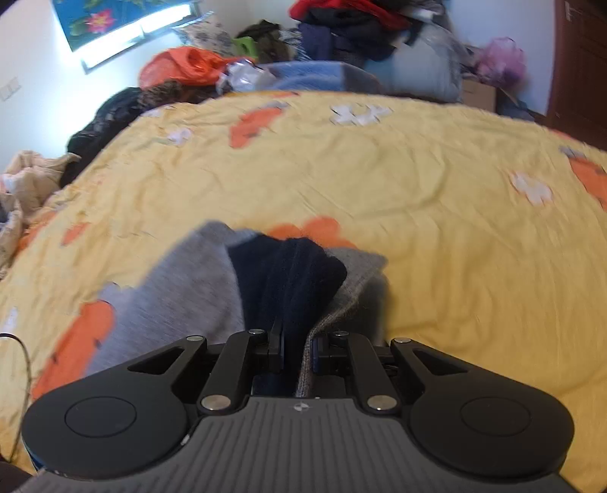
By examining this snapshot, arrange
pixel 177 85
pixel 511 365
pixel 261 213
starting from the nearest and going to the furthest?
pixel 511 365, pixel 261 213, pixel 177 85

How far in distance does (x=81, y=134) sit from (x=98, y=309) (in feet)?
3.006

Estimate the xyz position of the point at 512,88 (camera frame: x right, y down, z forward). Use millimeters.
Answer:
(1334, -1034, 1157)

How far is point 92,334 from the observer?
0.248 m

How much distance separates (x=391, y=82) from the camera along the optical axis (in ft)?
4.315

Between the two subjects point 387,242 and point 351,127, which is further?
point 351,127

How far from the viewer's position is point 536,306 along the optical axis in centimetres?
17.1

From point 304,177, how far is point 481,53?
175.2 centimetres

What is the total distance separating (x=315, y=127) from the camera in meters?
0.417

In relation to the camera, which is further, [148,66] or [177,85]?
[148,66]

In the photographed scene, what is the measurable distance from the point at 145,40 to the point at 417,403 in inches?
102.04

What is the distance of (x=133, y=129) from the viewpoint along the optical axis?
631 millimetres

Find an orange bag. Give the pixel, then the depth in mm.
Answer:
(186, 64), 772 mm

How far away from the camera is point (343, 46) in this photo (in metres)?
1.176

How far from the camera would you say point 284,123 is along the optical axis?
0.451m

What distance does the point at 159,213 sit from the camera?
1.215 ft

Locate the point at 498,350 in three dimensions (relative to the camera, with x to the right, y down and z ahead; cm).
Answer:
(14.6, 7.1, 16.1)

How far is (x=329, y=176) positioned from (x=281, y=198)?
0.213 feet

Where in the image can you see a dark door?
[580,57]
